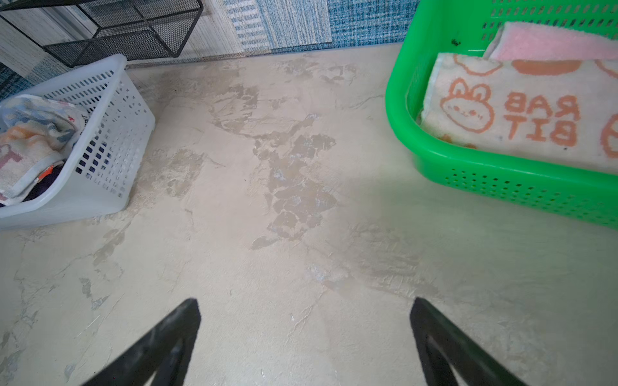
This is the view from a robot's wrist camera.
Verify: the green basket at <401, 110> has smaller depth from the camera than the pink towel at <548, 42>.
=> yep
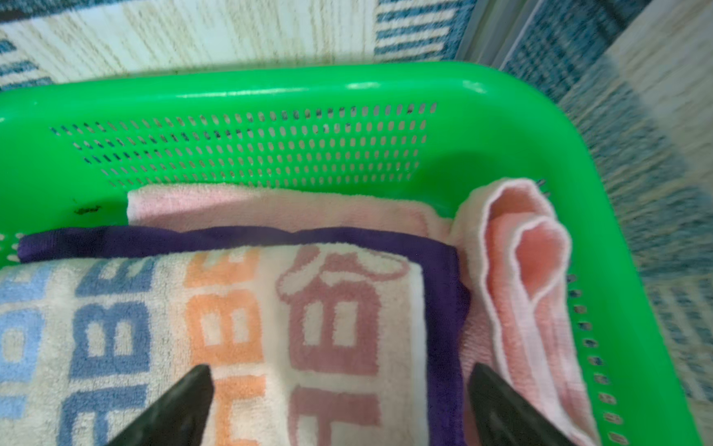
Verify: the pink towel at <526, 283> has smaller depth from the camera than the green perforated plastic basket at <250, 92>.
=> yep
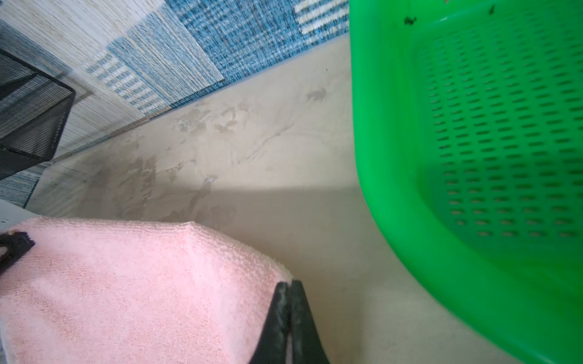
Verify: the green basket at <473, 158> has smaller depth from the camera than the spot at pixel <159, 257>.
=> yep
